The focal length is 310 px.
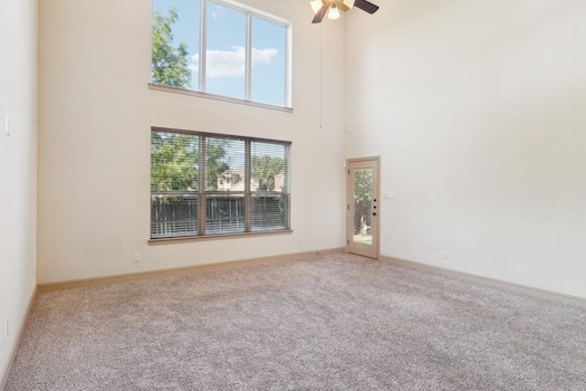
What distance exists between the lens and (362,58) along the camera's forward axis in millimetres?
6447

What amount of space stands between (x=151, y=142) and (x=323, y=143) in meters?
3.38

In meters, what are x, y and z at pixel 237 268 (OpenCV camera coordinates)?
(-0.96, 1.24, 5.27)

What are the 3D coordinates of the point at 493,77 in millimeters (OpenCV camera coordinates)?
(2894, -1706, 4540)

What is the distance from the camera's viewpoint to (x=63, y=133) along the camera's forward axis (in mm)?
3937

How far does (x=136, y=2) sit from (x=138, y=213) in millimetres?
3124

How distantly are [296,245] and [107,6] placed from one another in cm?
491

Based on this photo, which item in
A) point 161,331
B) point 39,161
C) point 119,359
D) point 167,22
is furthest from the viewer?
point 167,22

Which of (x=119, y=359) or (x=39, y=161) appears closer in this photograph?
(x=119, y=359)

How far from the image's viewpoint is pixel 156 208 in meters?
4.71

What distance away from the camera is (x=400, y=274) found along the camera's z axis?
5152mm

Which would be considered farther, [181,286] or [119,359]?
[181,286]

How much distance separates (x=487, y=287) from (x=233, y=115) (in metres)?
4.74

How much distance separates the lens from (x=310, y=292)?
4.14 meters

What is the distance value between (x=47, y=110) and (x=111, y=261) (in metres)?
2.17

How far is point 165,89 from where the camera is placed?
4.69 meters

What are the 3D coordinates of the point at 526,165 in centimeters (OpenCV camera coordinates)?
(311, -40, 425)

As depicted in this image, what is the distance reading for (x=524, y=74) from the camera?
4.25 m

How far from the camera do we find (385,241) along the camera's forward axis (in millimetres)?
6012

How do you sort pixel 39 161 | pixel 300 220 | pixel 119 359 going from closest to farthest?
pixel 119 359 → pixel 39 161 → pixel 300 220

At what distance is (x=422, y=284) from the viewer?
461cm

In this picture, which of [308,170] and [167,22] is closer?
[167,22]

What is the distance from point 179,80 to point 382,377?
482 centimetres
